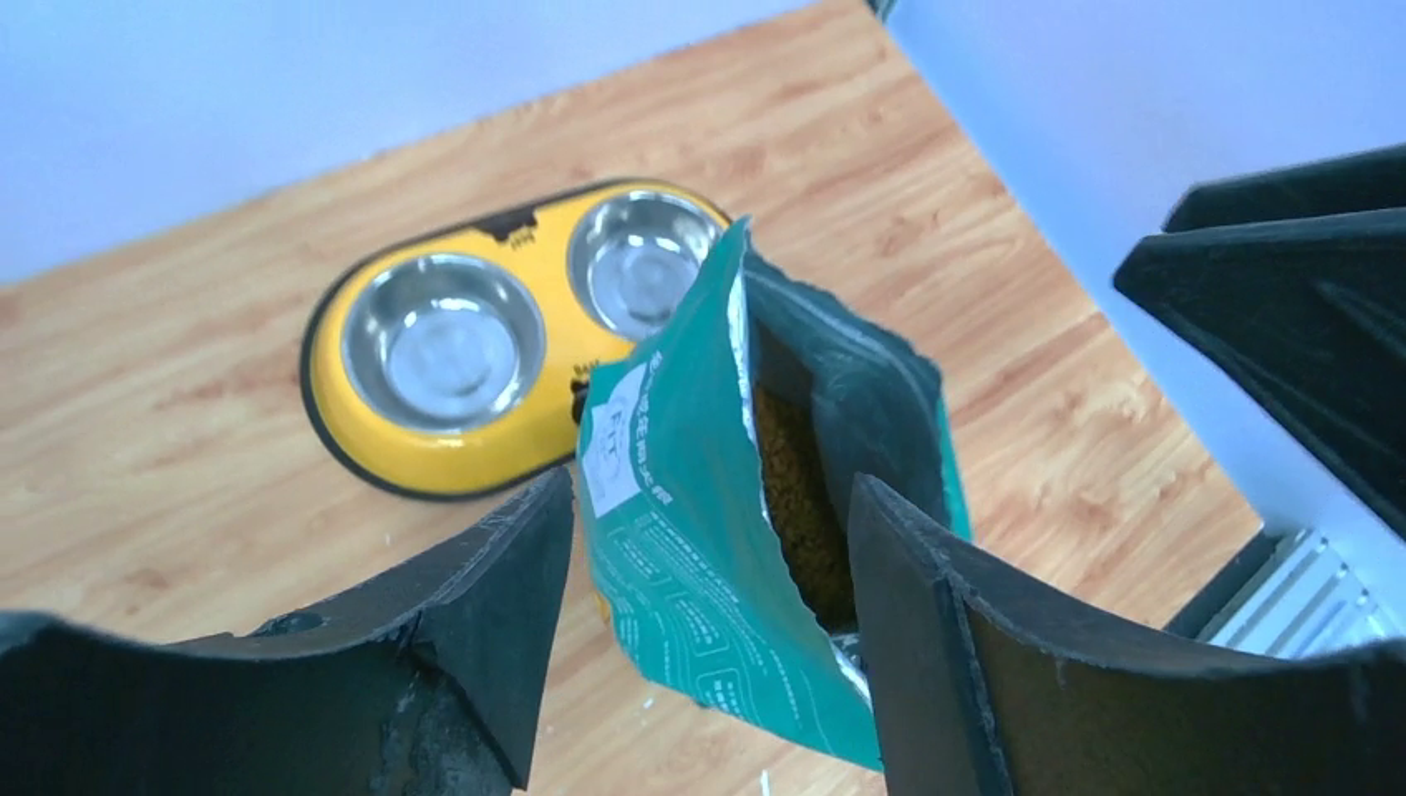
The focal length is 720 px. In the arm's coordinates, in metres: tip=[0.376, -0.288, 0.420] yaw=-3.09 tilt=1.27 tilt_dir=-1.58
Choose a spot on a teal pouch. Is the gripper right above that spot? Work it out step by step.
Teal pouch: pixel (720, 634)
Where the gripper would land: (611, 603)
Gap right in the picture ≈ 0.042 m
Gap up in the picture ≈ -0.017 m
Picture right, in the arm's axes = (cos(yaw), sin(yaw)) = (cos(-3.09), sin(-3.09)) = (-0.999, -0.052)
Picture up, in the arm's axes = (-sin(yaw), cos(yaw)) = (0.052, -0.999)
Move = gap right × picture right + gap up × picture up = 0.042 × (-0.999, -0.052) + (-0.017) × (0.052, -0.999) = (-0.043, 0.015) m
New position = tip + move = (0.376, -0.288) + (-0.043, 0.015) = (0.333, -0.273) m
Length of the move = √((-0.043)² + 0.015²) = 0.046 m
Lined up (within 0.02 m)? 0.046 ≥ 0.02, so no
